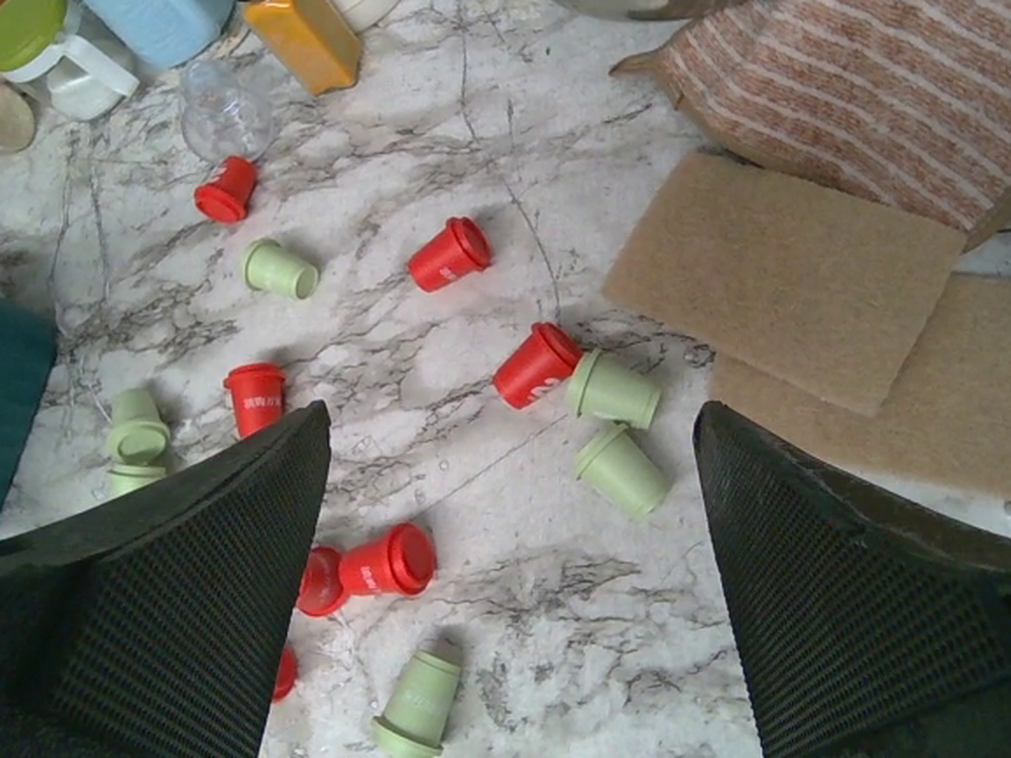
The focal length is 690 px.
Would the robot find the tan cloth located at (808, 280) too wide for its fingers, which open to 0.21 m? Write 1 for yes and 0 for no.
0
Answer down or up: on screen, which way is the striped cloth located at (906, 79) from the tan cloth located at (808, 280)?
Up
